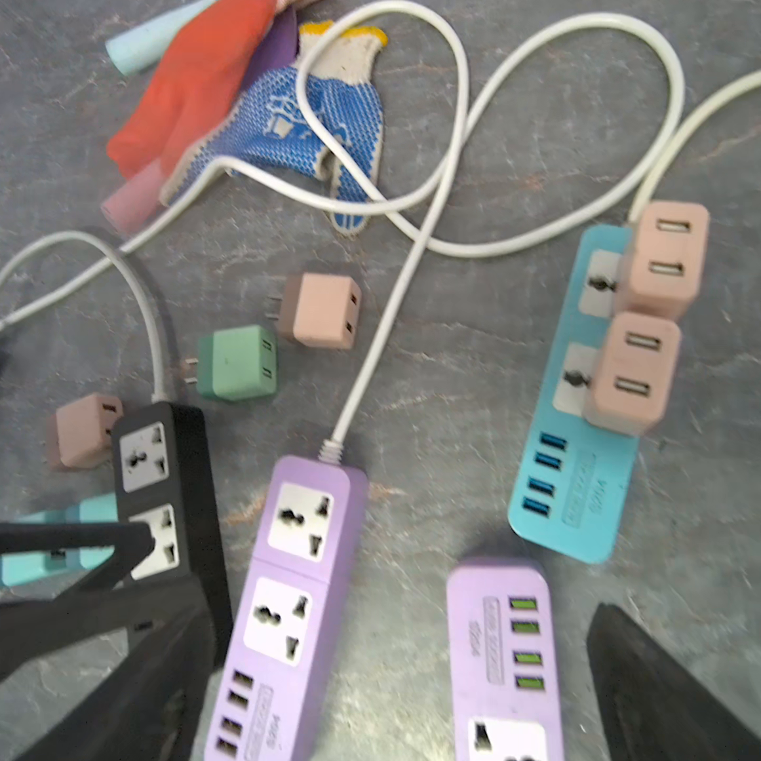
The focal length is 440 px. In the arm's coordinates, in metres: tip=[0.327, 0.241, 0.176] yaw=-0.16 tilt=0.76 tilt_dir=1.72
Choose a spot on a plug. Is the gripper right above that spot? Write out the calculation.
Plug: pixel (503, 664)
Going straight down, the gripper lands at: (473, 551)
Error right in the picture ≈ 0.015 m
Error up in the picture ≈ -0.044 m
Picture right, in the arm's axes = (cos(yaw), sin(yaw)) = (cos(-0.16), sin(-0.16)) = (0.987, -0.159)
Picture up, in the arm's axes = (-sin(yaw), cos(yaw)) = (0.159, 0.987)
Move = error right * picture right + error up * picture up = 0.015 * (0.987, -0.159) + (-0.044) * (0.159, 0.987) = (0.008, -0.046) m
Goal = tip + move = (0.327, 0.241) + (0.008, -0.046) = (0.335, 0.195) m
Length of the move = sqrt(0.008^2 + (-0.046)^2) = 0.047 m
Lined up (within 0.02 m)? 0.047 >= 0.02, so no
